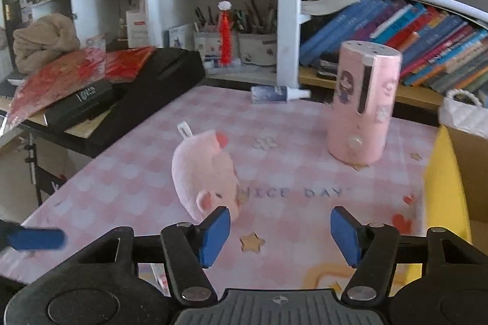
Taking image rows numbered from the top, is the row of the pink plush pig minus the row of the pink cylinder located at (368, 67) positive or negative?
positive
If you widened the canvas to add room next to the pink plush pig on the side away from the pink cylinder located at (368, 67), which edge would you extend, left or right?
left
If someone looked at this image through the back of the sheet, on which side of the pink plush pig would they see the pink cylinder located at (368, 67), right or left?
left
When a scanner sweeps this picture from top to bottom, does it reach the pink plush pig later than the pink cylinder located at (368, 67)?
yes
